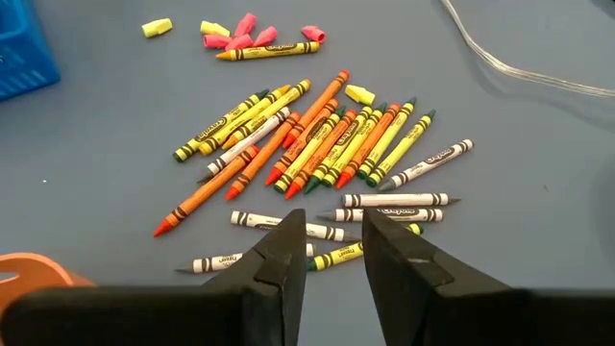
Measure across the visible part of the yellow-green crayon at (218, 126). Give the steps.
True size: about 9.1 cm
Edge pixels: (175, 159), (268, 91)
Size in the image = sqrt((268 - 175)^2 + (159 - 91)^2) = 115 px
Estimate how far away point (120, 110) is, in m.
0.248
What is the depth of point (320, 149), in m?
0.239
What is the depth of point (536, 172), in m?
0.251
